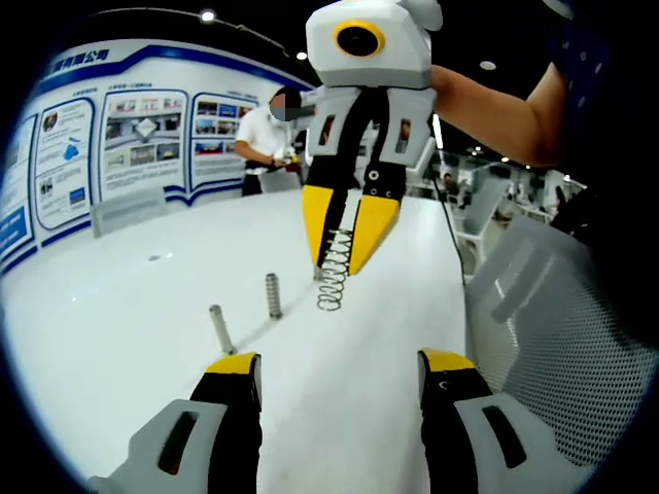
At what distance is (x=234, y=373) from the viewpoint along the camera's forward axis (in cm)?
8.0

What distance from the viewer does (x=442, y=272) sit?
1.274 ft

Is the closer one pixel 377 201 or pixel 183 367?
pixel 377 201

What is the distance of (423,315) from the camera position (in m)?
0.266

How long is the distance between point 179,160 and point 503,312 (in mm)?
2458

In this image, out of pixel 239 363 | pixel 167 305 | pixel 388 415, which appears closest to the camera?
pixel 239 363

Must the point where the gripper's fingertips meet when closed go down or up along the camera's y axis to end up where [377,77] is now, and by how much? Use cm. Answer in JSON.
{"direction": "up", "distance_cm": 16.9}

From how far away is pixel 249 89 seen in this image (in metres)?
1.975

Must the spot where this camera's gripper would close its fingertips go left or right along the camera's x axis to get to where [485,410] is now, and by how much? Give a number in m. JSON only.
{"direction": "right", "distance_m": 0.046}

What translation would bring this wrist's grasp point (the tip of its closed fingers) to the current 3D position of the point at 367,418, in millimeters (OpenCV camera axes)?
(22, 73, 21)

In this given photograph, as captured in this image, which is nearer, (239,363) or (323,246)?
(239,363)

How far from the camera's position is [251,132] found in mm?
1287

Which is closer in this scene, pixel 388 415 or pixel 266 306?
pixel 388 415

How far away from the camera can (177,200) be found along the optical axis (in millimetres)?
1743

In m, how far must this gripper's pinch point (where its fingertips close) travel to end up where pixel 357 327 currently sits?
0.134

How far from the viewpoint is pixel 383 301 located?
0.298 m

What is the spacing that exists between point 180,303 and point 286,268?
19.3 centimetres

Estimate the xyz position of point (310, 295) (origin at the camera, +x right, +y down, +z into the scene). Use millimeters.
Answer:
(-35, 61, 304)

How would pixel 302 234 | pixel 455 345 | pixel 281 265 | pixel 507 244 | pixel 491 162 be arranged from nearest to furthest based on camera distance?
1. pixel 455 345
2. pixel 507 244
3. pixel 281 265
4. pixel 302 234
5. pixel 491 162

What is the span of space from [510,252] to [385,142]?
27.6 centimetres

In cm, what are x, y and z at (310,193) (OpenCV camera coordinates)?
(-1.5, -3.5, 12.6)

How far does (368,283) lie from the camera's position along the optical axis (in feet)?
1.123

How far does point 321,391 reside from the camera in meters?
0.162

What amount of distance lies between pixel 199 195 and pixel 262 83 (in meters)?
1.662

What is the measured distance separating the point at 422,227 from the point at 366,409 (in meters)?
0.650

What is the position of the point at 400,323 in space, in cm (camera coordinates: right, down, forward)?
(8.0, 8.7, 25.2)

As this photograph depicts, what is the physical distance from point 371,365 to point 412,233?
0.511 metres
